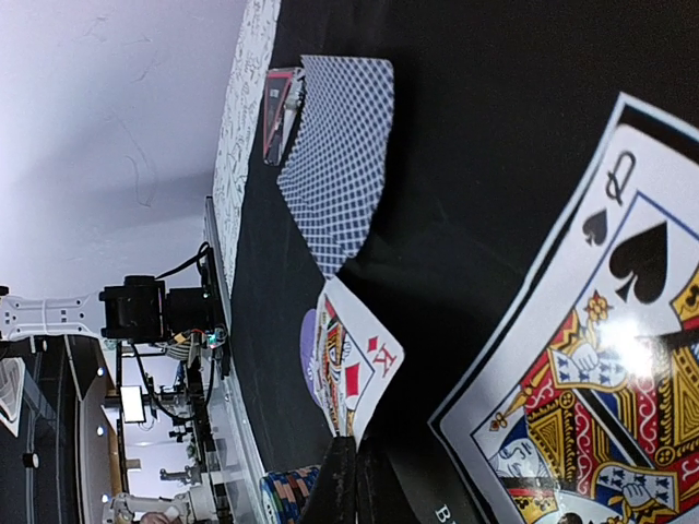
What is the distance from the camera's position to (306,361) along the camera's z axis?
17.7cm

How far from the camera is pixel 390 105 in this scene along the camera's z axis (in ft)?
0.315

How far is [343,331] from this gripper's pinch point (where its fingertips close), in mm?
38

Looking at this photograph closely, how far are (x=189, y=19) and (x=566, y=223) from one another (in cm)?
54.4

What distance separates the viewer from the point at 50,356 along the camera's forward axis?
3.645 m

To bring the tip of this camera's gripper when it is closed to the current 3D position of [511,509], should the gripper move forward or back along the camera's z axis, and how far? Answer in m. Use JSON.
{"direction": "back", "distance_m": 0.025}

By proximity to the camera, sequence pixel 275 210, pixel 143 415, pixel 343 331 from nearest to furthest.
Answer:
1. pixel 343 331
2. pixel 275 210
3. pixel 143 415

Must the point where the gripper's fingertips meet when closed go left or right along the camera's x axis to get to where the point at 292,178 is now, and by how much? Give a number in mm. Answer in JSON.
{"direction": "left", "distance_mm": 30}

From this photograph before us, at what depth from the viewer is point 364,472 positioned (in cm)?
7.7

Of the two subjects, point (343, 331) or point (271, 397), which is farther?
point (271, 397)

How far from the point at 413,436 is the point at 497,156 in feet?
0.273

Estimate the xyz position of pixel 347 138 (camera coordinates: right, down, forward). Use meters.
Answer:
(-0.001, -0.044, 0.129)

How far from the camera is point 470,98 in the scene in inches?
3.16

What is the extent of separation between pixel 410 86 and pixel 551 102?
1.96 inches

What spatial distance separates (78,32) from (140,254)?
41.8 cm

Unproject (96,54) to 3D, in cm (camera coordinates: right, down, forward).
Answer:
(-35.8, -28.9, 38.2)

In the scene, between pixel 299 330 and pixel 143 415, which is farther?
pixel 143 415

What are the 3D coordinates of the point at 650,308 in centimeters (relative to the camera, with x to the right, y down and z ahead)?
(4.7, 0.8, 4.6)

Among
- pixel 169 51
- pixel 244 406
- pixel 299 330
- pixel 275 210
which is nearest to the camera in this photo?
pixel 299 330

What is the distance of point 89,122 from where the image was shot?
0.441 m

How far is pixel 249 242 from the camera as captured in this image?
29.3 cm

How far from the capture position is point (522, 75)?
0.066 meters

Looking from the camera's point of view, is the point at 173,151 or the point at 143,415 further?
the point at 143,415

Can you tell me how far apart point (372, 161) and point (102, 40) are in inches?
20.36

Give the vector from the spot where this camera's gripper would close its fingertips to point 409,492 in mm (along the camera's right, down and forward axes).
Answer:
(18, 25, 12)

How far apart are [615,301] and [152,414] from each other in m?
3.947

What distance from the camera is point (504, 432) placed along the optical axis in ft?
0.241
